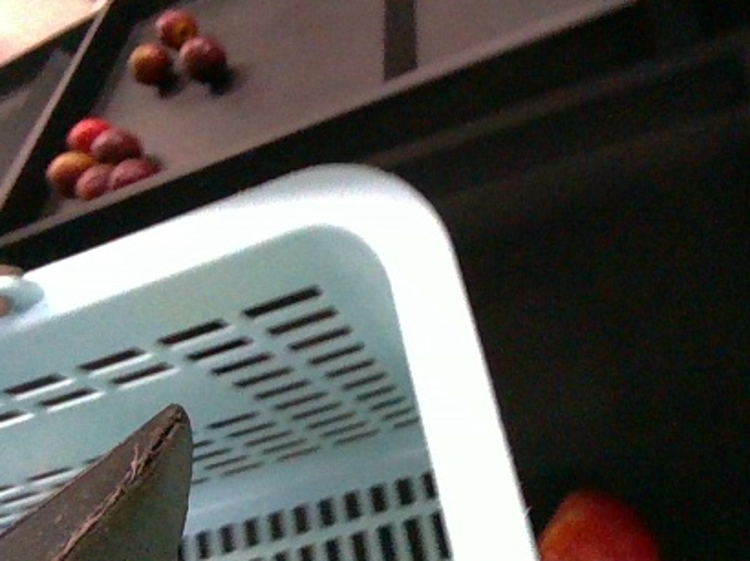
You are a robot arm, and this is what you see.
The basket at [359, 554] sits on which side of the fingers, left or right?
A) left
B) right
Answer: A)
How far is the basket in front of your fingers, counting only the direction they point?
A) 27.5 centimeters
B) 17.6 centimeters
Answer: B)
